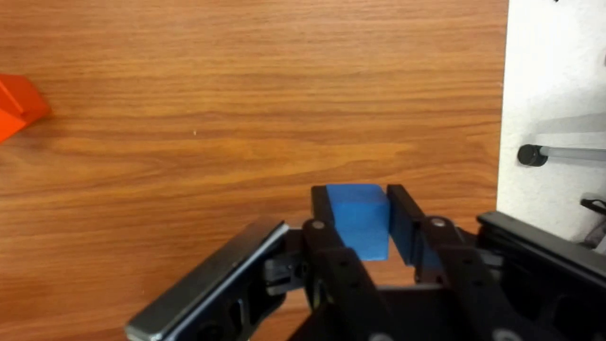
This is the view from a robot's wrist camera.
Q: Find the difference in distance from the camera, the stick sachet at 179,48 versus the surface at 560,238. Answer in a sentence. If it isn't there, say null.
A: null
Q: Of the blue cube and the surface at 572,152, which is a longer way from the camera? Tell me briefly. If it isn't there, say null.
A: The surface at 572,152, by depth.
